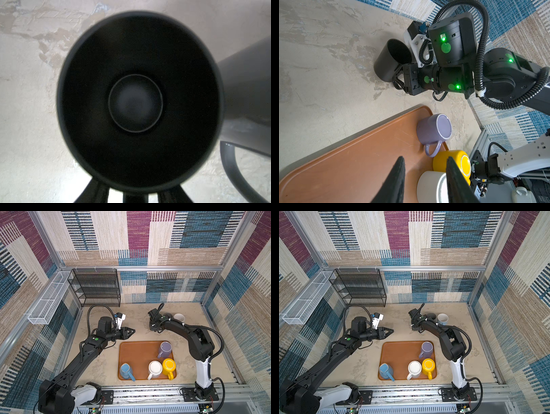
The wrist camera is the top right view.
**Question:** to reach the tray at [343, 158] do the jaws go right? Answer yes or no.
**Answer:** No

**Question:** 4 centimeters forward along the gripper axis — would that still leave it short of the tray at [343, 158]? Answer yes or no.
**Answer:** Yes

